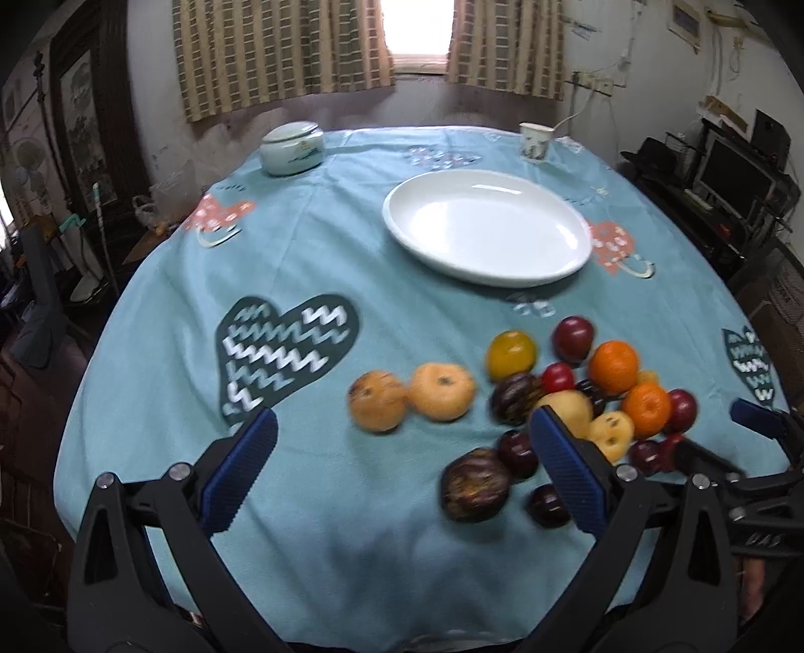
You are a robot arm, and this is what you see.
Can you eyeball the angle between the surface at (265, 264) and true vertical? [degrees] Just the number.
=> 90
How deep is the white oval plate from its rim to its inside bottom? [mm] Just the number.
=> 29
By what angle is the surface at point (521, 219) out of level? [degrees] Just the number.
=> 3
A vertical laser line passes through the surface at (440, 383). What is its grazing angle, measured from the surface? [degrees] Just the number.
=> 83
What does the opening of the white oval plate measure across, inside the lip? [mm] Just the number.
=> 244
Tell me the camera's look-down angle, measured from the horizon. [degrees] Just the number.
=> 50
